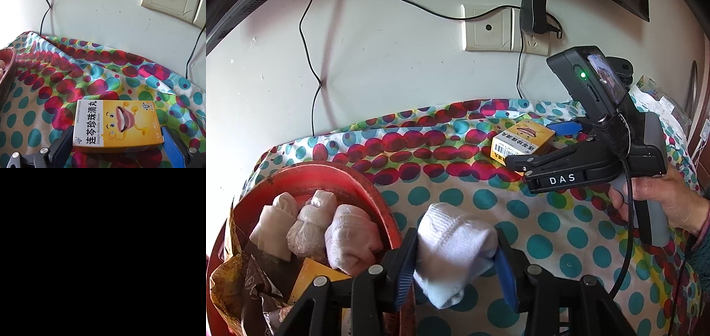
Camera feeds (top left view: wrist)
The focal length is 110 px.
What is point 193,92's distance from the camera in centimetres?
15.6

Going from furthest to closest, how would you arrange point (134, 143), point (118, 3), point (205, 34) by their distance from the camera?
point (118, 3) → point (205, 34) → point (134, 143)

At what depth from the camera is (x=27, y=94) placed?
0.17 m

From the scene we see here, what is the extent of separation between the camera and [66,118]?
13.4 cm

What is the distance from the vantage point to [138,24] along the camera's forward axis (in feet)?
0.56

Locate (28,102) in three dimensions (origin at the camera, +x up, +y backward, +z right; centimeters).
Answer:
(-2.5, -15.2, -12.0)

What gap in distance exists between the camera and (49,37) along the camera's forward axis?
274 mm

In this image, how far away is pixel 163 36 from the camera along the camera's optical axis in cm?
15.9

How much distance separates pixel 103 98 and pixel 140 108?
0.06m

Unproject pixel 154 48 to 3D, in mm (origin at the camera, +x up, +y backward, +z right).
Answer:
(66, -180, 90)

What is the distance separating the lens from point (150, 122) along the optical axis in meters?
0.10

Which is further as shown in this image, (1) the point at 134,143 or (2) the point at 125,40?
(2) the point at 125,40

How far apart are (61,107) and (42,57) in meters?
0.16

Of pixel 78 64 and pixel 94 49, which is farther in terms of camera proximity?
pixel 94 49

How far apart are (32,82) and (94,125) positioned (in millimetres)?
157

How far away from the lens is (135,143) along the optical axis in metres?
0.09

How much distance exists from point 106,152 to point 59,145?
49mm

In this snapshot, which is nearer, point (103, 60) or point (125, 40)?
point (125, 40)

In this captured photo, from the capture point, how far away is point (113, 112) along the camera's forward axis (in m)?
0.11

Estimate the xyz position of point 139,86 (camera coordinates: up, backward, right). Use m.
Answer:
(-0.004, -0.167, 0.056)

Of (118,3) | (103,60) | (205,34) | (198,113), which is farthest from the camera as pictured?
(103,60)

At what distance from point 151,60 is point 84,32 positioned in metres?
0.16

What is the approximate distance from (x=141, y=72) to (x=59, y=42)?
0.685ft
